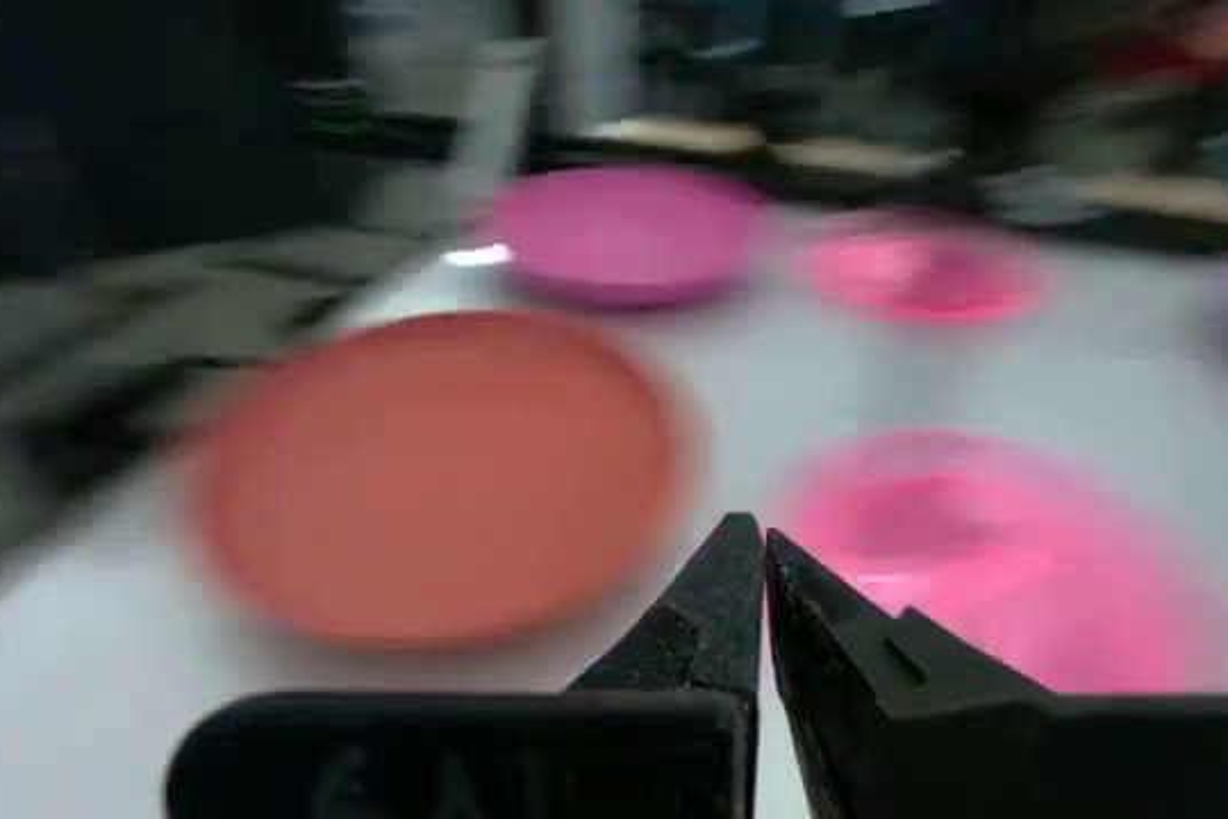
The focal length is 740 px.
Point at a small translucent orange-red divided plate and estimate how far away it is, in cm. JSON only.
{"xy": [435, 481], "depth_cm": 31.4}
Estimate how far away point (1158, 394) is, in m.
0.374
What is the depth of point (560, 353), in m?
0.367
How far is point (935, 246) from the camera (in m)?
0.501
